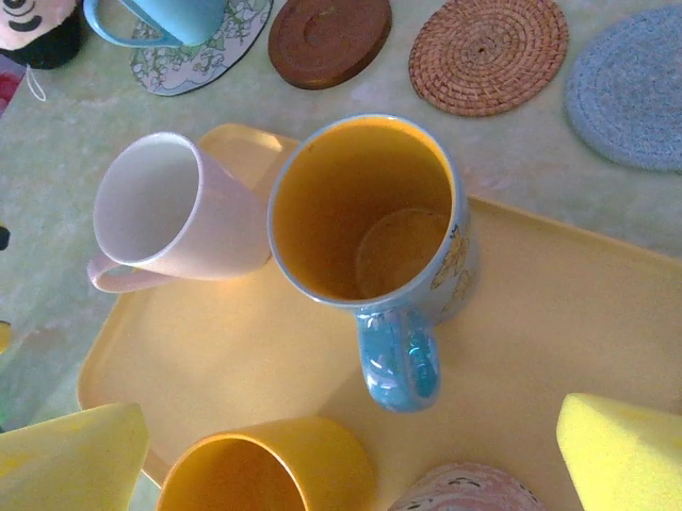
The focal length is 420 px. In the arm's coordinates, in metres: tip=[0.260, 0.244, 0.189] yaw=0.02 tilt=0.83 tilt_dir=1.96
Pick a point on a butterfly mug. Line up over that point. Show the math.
Butterfly mug: pixel (367, 213)
Spot straight below the gripper: (459, 401)
Gap right in the picture: about -0.041 m
Gap up in the picture: about 0.116 m
Picture right, in the arm's axes = (cos(yaw), sin(yaw)) = (cos(0.02), sin(0.02)) = (1.000, 0.020)
Picture up, in the arm's axes = (-sin(yaw), cos(yaw)) = (-0.020, 1.000)
Move = gap right * picture right + gap up * picture up = -0.041 * (1.000, 0.020) + 0.116 * (-0.020, 1.000) = (-0.043, 0.115) m
New position = tip + move = (0.260, 0.244) + (-0.043, 0.115) = (0.217, 0.359) m
Distance to move = sqrt((-0.043)^2 + 0.115^2) = 0.123 m
Lined up to begin with (within 0.02 m)? 0.123 >= 0.02, so no
